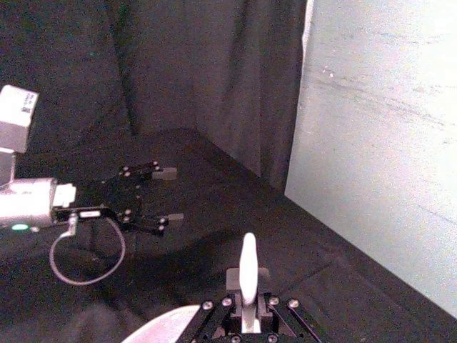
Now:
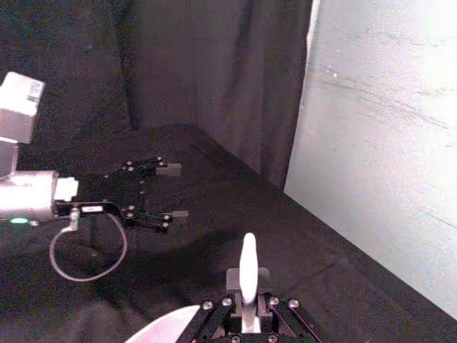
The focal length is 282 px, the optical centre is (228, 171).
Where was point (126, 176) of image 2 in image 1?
[123, 181]
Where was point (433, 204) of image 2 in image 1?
[432, 201]
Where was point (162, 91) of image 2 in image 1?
[160, 96]
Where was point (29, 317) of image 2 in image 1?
[30, 321]
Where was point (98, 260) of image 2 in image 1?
[98, 264]
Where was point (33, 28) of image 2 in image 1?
[31, 37]
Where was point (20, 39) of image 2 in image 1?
[19, 48]
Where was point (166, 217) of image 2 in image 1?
[162, 220]
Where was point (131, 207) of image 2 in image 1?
[127, 211]
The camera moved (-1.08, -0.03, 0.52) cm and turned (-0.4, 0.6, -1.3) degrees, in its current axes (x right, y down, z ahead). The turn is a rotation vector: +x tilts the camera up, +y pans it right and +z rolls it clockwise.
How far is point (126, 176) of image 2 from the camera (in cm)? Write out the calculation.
In image 1: (123, 181)
Lens distortion: small
Corrected for the turn = (123, 181) rotated by (0.4, -0.6, 1.3) degrees = (119, 177)
Shift in x = 119 - 126 = -7 px, too small to triangulate
Depth by eye: about 36.7 cm
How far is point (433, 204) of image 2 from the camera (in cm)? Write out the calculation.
In image 1: (432, 201)
Lens distortion: small
Corrected for the turn = (432, 201) rotated by (0.4, -0.6, 1.3) degrees = (427, 203)
Shift in x = 427 - 433 = -6 px, too small to triangulate
Depth by eye: about 62.4 cm
